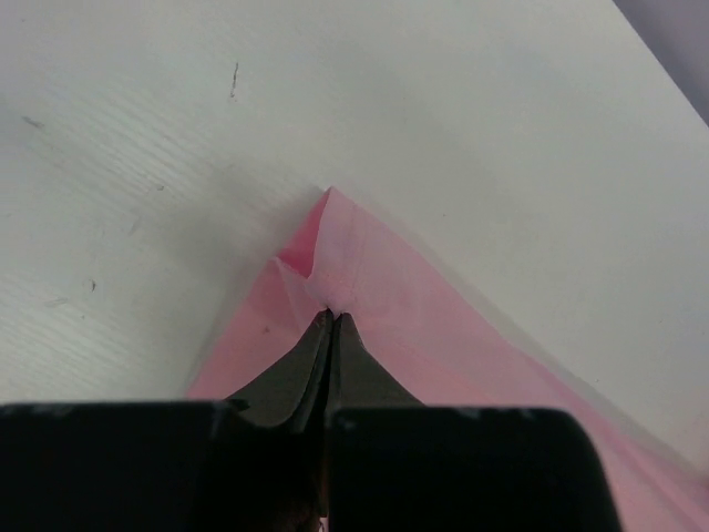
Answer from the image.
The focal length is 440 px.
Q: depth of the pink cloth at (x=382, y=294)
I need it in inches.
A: 9.3 inches
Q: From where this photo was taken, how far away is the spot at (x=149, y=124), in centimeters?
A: 19.6 centimeters
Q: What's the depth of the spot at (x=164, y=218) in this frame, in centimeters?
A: 20.3 centimeters
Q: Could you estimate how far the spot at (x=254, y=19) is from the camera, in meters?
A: 0.204 meters
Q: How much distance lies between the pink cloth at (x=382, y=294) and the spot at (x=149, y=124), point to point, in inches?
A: 5.5 inches
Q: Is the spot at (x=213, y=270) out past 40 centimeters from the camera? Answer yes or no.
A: no
